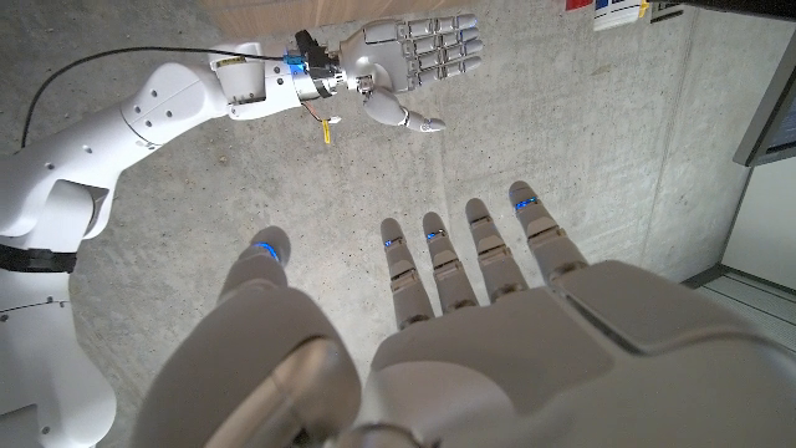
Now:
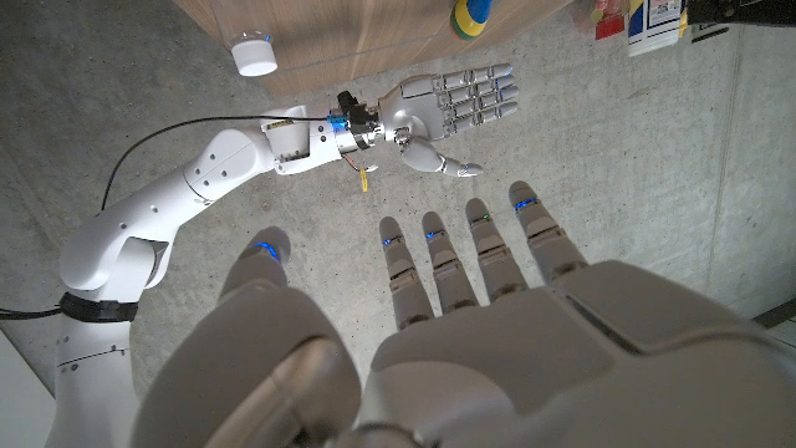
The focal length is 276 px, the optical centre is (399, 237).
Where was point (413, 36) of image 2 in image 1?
out of view
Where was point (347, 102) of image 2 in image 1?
[306, 43]
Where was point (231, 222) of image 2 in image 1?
[184, 176]
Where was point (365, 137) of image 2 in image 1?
[325, 83]
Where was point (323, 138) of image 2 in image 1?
[280, 81]
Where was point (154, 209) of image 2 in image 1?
[88, 150]
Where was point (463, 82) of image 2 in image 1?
[428, 31]
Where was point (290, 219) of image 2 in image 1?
[250, 176]
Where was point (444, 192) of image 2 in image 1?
[413, 157]
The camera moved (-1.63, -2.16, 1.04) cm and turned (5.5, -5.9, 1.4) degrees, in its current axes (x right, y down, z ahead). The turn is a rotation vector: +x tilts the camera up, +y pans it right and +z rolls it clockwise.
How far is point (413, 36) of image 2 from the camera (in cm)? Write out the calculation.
Same point in image 1: out of view, so can't triangulate
Depth ≈ 58.1 cm
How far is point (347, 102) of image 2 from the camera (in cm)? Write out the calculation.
Same point in image 1: (306, 43)
Lens distortion: small, but non-square pixels can throw off triangulation
Depth ≈ 38.4 cm
